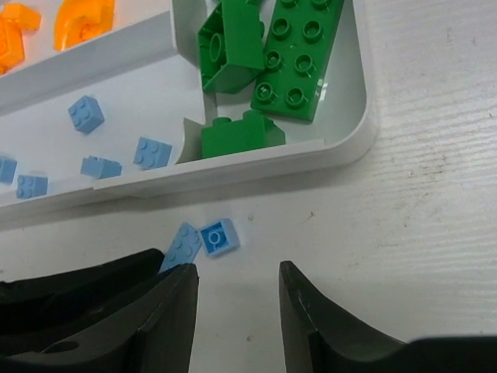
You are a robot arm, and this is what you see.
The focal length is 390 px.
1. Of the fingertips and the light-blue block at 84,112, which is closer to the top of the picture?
the light-blue block at 84,112
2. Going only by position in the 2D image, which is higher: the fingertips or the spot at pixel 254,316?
the fingertips
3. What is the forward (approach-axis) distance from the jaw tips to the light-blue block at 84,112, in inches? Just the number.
4.7
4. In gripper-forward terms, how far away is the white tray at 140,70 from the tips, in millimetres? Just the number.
137
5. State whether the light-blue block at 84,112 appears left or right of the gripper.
left
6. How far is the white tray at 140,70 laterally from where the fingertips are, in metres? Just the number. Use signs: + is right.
-0.060
